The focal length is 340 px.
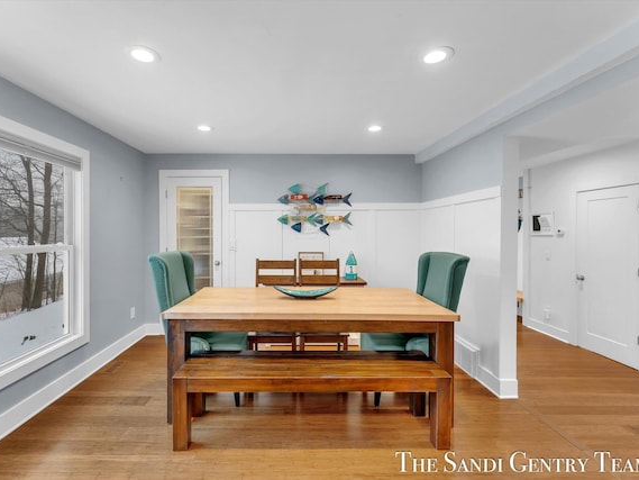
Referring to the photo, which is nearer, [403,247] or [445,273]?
[445,273]

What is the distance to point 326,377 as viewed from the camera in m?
1.96

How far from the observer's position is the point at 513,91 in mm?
2440

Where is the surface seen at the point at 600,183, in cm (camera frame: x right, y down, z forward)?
(303, -61, 376)

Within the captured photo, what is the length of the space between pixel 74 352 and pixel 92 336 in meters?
0.29

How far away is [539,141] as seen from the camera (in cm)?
280

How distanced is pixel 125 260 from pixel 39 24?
261cm

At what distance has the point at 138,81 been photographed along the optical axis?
2.18m

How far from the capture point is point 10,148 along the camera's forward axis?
7.07 ft

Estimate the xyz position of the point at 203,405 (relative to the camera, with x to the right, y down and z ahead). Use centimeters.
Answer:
(-85, 120, 244)

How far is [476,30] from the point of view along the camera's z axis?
1.69m

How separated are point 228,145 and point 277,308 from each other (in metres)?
2.38

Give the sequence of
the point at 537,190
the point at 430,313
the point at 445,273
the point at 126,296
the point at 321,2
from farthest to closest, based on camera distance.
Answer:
1. the point at 537,190
2. the point at 126,296
3. the point at 445,273
4. the point at 430,313
5. the point at 321,2

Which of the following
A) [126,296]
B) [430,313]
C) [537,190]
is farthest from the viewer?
[537,190]

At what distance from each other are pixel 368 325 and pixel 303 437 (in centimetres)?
83

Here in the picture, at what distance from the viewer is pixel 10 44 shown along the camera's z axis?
1731mm

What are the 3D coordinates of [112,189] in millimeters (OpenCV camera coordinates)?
(-2141, -524, 3434)

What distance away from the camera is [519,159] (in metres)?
2.90

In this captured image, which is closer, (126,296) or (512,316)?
(512,316)

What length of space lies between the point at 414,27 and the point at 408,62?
35 centimetres

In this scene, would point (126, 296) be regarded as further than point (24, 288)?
Yes

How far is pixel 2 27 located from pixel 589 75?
3070 millimetres

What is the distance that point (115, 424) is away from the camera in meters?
2.23
